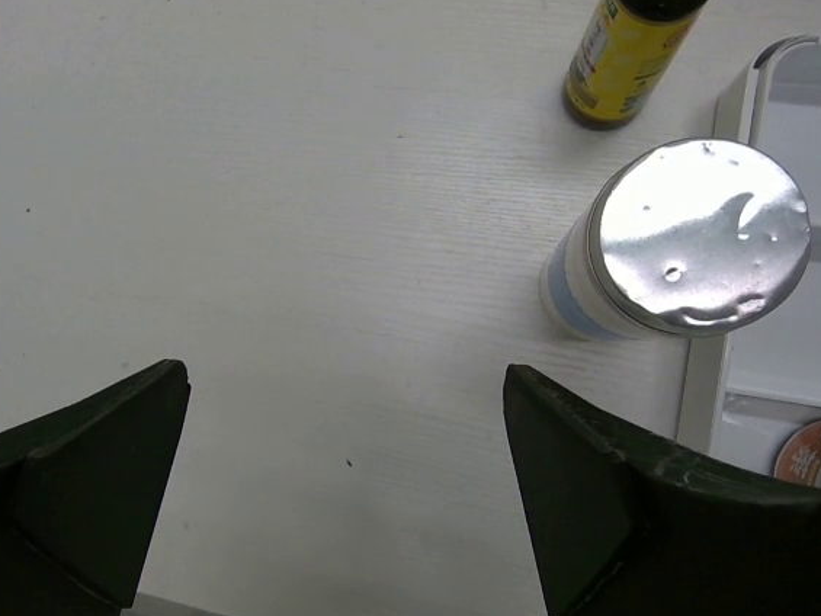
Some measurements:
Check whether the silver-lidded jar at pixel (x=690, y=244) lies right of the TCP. Yes.
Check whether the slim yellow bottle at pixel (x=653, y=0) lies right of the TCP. Yes.
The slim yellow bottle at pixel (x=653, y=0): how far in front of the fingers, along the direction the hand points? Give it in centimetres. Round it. 14 centimetres in the pointing direction.
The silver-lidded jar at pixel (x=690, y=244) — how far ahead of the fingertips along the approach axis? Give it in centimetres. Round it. Estimated 4 centimetres.
